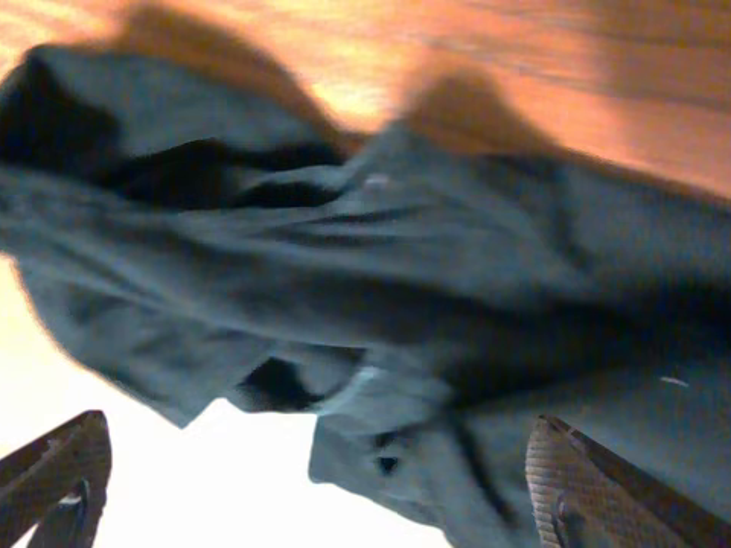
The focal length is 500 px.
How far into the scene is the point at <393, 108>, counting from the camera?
7.1 inches
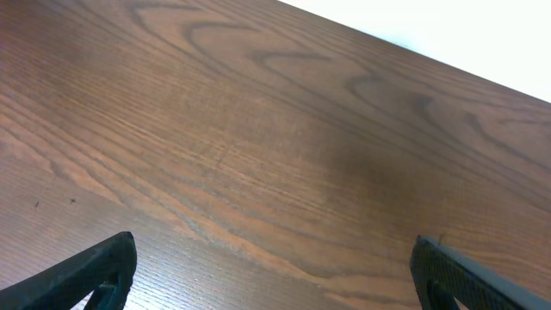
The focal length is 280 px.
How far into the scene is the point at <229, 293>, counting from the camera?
11.7 inches
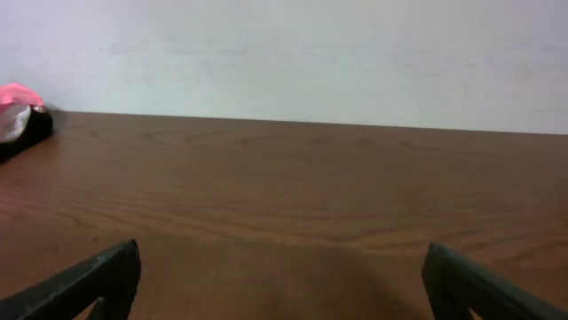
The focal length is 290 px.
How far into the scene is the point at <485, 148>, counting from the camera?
20.7 inches
